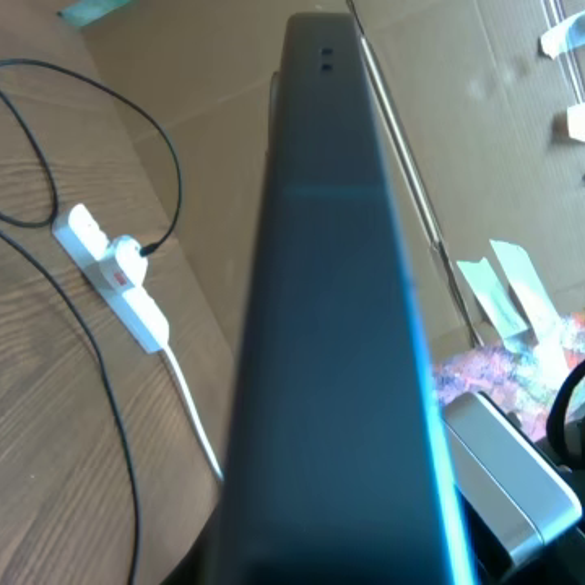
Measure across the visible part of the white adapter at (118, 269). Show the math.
Physical size ~ 19.7 cm
Edge pixels: (71, 210), (168, 330)
Size in pixels = sqrt((168 - 71)**2 + (330 - 210)**2) = 154 px
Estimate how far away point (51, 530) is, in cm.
40.5
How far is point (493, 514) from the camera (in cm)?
13.4
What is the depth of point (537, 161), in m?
0.92
